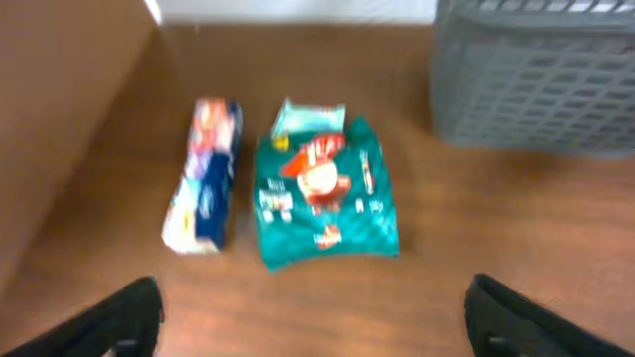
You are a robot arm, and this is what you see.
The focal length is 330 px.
How much distance separates the camera from pixel (385, 243)? Round it.
Roughly 46 centimetres.

Point to the table, then give the depth in cm. Answer "None" if you can't see it.
(483, 228), 50 centimetres

